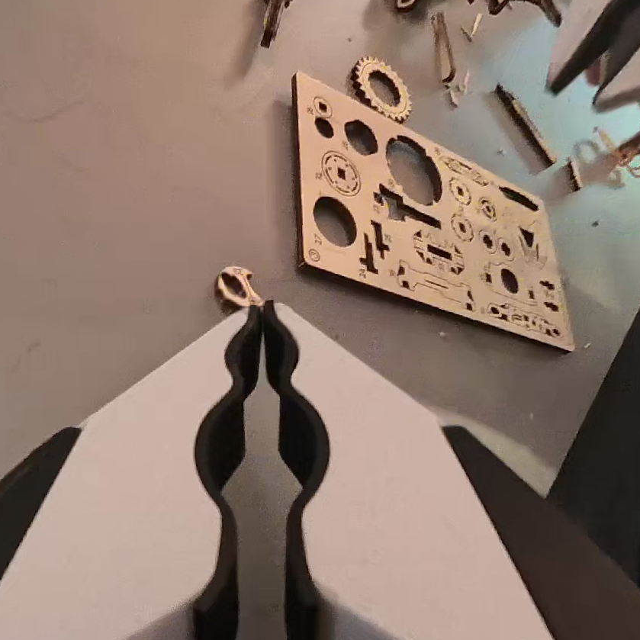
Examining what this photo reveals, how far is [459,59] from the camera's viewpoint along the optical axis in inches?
14.59

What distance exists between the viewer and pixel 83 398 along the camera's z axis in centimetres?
16.4

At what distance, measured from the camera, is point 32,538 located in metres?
0.071

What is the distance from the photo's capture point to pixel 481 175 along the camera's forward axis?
32.6 centimetres

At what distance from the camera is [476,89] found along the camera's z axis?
368 millimetres

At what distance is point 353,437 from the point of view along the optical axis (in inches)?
3.64

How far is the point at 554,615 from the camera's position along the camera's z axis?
6.7cm

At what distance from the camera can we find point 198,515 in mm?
77

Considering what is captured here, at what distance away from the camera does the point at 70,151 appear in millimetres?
193
